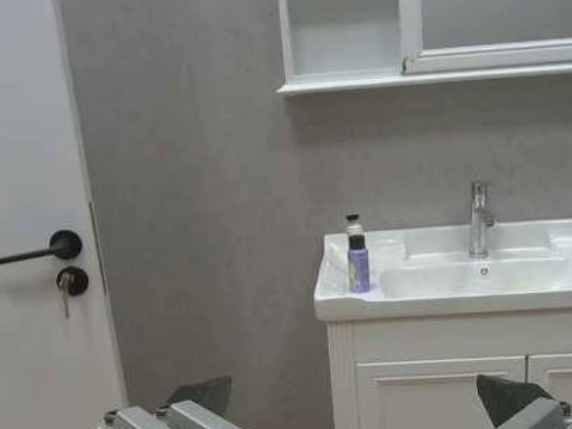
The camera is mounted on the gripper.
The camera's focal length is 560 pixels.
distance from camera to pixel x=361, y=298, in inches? I'd estimate 40.6in.
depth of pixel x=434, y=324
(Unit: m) Estimated at 1.029m.
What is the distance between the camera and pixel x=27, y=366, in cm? 100.8cm or so.
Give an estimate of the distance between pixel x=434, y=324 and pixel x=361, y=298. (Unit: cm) That's roughly 15.0cm.
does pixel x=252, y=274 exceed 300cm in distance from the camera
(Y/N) N
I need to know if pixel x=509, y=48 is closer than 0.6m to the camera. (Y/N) N
